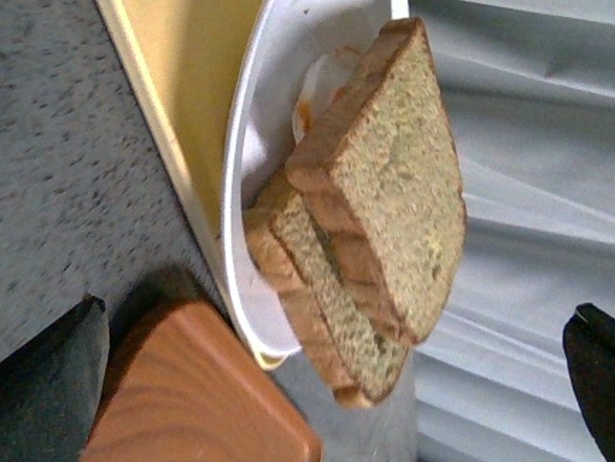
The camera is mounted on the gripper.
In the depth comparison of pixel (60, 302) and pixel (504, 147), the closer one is pixel (60, 302).
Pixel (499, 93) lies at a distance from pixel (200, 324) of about 33.5cm.
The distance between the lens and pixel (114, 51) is 16.9cm.
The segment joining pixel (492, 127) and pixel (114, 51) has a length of 36.6cm.
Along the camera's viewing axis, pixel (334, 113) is 23.6cm out.
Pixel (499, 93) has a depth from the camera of 46.1cm.
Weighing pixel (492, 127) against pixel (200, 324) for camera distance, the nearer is pixel (200, 324).
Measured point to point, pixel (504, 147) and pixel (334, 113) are 27.3cm apart.
